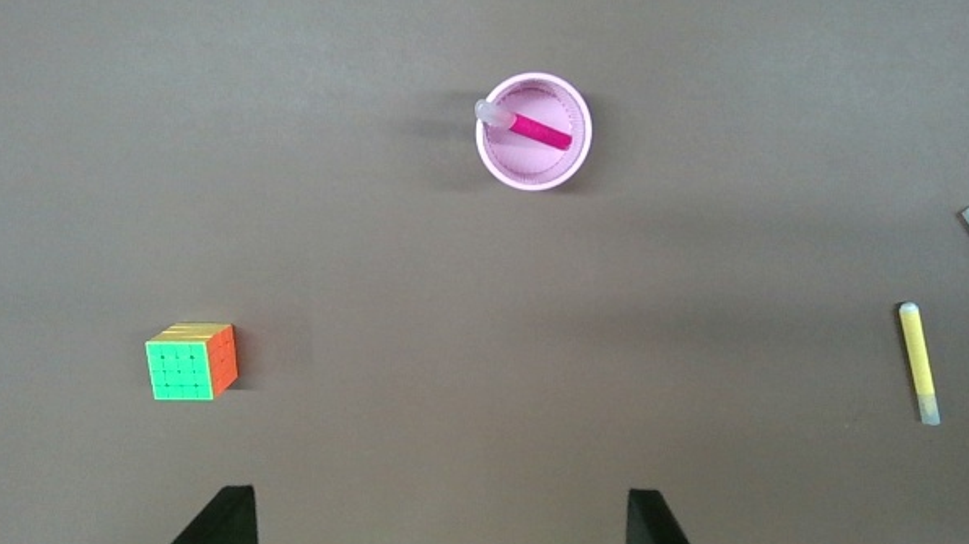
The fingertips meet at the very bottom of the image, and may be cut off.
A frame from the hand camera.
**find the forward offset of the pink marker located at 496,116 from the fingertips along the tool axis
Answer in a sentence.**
To be level with the pink marker located at 496,116, the gripper must still advance 0.330 metres.

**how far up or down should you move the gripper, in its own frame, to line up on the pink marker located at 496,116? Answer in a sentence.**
The up/down move of the end effector in its own frame that lines it up with the pink marker located at 496,116 is 0.166 metres up.

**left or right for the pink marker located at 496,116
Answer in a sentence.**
Relative to the end effector, the pink marker located at 496,116 falls on the right.

